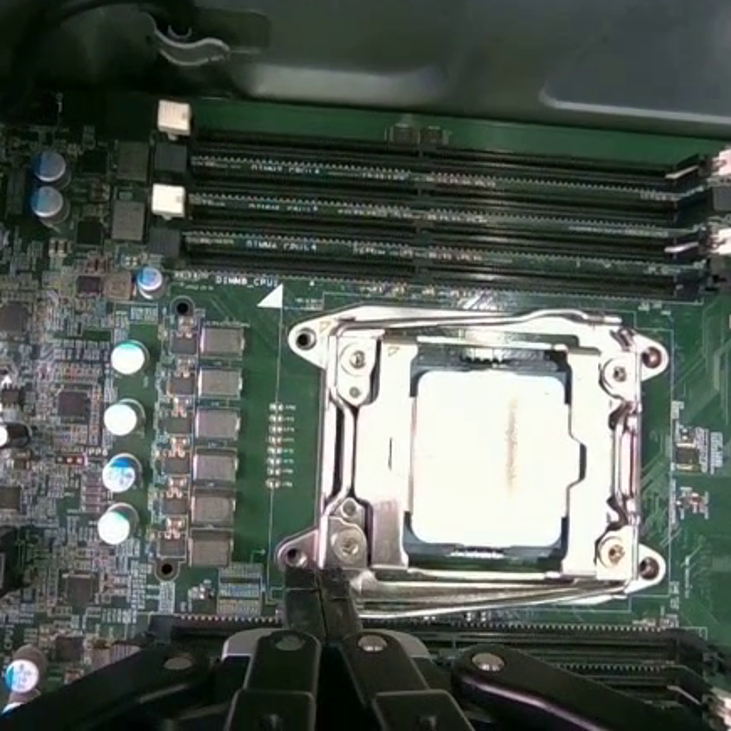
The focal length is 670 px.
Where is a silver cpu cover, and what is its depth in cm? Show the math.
Pixel: (483, 432)
Edges: (321, 461), (639, 467)
Size in pixels = sqrt((639 - 321)^2 + (467 - 461)^2) = 318 px
Physical size ≈ 8.2 cm
Distance = focal length * physical size / size in pixels = 670 * 8.2 / 318 = 17.3 cm
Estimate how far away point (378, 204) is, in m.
0.176
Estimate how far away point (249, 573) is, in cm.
16.8
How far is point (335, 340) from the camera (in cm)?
17.0
